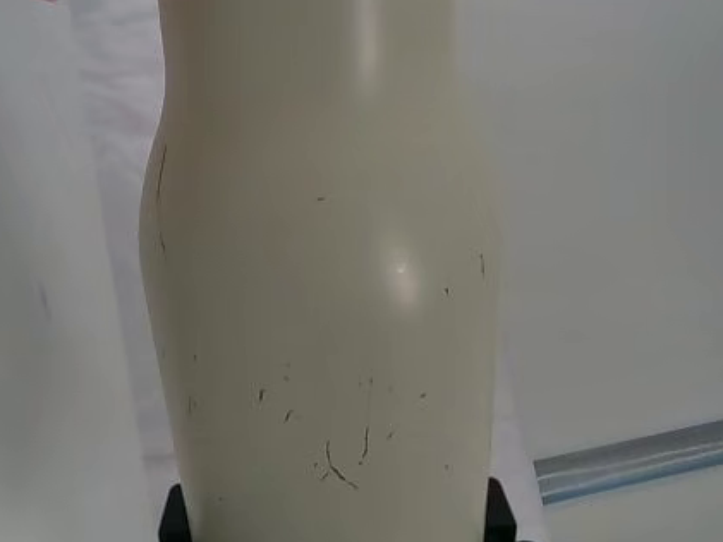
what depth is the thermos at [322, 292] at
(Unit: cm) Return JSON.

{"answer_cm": 11.4}

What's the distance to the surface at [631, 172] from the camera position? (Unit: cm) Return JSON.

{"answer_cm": 77.9}

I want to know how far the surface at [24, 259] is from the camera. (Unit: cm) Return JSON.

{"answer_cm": 30.9}

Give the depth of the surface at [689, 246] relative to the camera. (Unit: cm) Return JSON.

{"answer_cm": 79.7}

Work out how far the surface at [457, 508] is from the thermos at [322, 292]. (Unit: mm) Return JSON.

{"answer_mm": 61}

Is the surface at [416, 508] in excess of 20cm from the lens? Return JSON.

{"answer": false}

